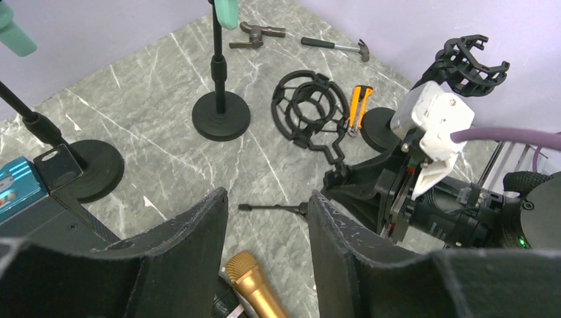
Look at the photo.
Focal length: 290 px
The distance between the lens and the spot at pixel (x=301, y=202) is 498 mm.
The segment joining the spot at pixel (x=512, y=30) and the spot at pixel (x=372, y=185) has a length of 504 mm.
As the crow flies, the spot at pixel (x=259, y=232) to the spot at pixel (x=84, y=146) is 322 mm.
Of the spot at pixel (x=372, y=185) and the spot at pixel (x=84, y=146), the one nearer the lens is the spot at pixel (x=372, y=185).
